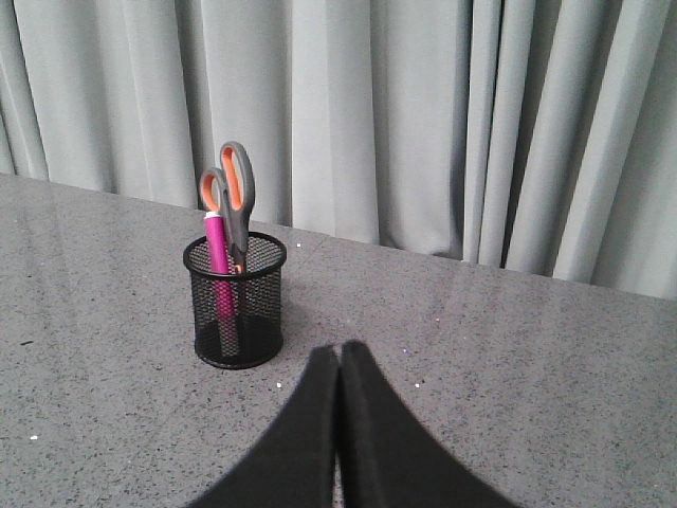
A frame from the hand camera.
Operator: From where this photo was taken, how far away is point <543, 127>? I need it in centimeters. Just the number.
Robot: 62.3
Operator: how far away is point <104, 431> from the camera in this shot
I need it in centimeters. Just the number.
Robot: 38.8
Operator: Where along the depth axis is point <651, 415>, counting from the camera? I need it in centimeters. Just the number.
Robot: 44.1
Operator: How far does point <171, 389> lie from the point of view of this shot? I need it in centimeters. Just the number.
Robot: 43.3
